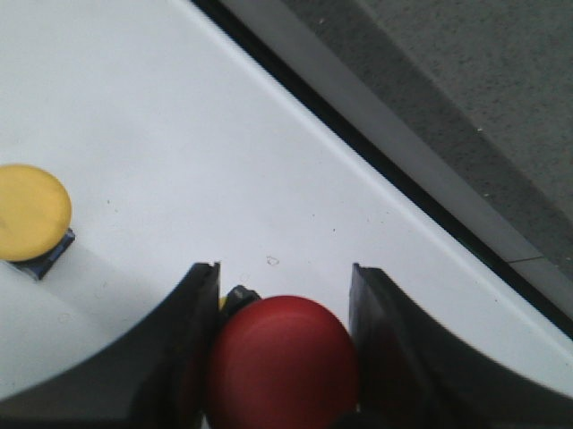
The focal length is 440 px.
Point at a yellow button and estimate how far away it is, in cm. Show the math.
Position in the image: (34, 200)
Opposite edges: (35, 167), (35, 256)
Size in the image = 256 − 167 = 89 px
Physical size ≈ 3.6 cm
Depth = focal length × physical size ÷ size in the image = 440 × 3.6 ÷ 89 = 17.8 cm
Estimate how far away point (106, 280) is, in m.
0.250
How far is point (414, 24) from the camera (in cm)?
28.0
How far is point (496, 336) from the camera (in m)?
0.369
